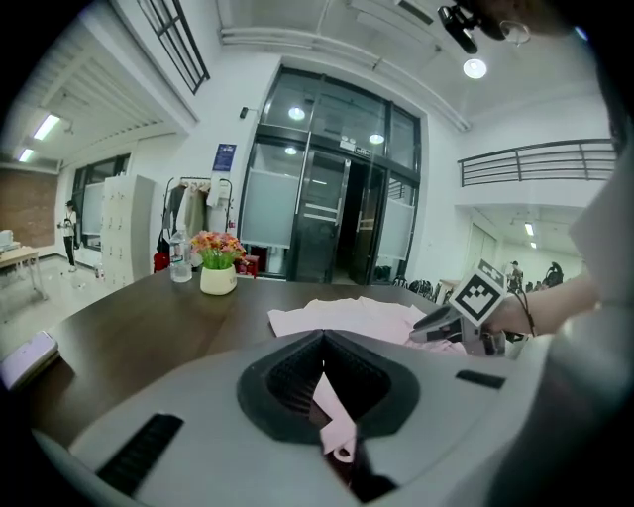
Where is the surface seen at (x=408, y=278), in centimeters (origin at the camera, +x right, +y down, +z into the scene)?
(197.7, 52.2, 304.3)

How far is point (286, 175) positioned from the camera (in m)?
2.36

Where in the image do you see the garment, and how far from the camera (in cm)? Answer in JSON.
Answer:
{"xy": [342, 315], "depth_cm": 40.8}

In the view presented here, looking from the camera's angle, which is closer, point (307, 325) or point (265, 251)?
point (307, 325)

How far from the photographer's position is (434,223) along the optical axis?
2824 mm

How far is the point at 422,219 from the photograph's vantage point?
2.81 m

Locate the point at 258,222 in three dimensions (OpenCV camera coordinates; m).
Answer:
(-1.047, -0.562, 2.403)

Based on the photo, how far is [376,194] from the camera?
2.83 meters

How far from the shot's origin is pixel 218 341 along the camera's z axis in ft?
0.76

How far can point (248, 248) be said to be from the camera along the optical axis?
2.51 m

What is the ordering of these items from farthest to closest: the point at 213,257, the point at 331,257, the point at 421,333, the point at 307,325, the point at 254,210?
1. the point at 331,257
2. the point at 254,210
3. the point at 213,257
4. the point at 307,325
5. the point at 421,333

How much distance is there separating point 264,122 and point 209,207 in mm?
1854

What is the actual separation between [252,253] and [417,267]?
11.012ft

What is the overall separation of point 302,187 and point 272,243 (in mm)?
1075

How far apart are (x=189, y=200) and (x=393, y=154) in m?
3.80

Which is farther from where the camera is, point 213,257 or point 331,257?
point 331,257

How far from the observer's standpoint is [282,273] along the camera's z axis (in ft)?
8.83

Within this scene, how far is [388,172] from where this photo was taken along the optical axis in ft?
8.68
